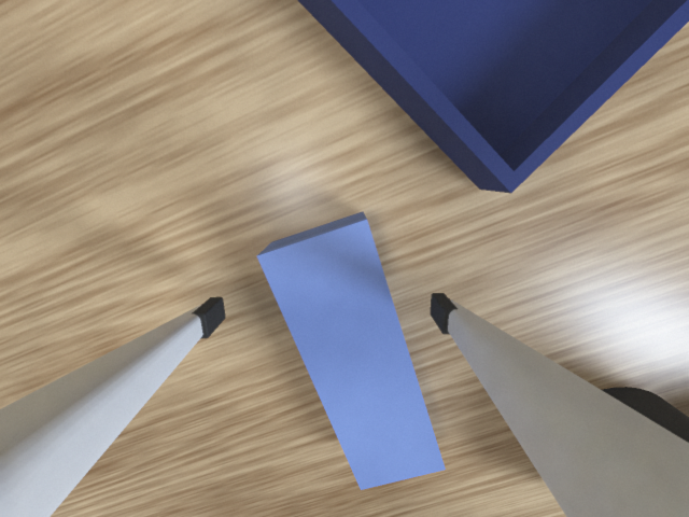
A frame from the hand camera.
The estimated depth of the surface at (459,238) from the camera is 15.5 centimeters.
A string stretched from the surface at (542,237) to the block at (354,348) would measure 11.9 centimeters.
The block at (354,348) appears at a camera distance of 14.3 centimeters.
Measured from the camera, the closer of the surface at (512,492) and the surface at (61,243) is the surface at (61,243).
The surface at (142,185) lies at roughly 14.7 centimeters from the camera.
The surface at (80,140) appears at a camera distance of 14.1 centimeters.
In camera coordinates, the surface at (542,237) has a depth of 15.5 centimeters.
